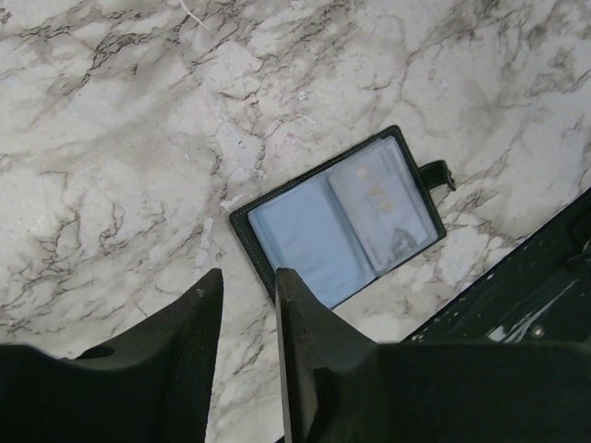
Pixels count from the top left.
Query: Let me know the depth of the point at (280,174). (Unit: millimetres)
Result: Depth: 301 mm.
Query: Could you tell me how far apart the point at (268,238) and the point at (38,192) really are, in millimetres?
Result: My estimate is 155 mm.
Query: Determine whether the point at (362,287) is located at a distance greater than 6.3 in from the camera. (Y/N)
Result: Y
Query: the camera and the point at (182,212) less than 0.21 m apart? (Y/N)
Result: N
